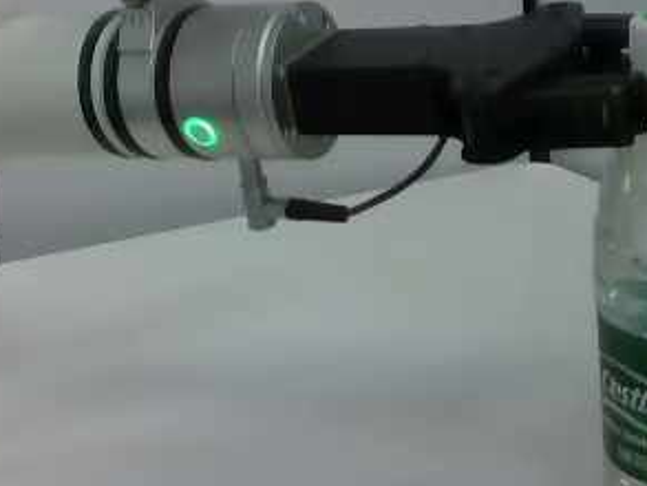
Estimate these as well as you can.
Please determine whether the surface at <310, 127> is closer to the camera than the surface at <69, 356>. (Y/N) Y.
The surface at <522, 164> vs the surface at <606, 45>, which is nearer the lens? The surface at <606, 45>.
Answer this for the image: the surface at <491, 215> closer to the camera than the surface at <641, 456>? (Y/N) N.
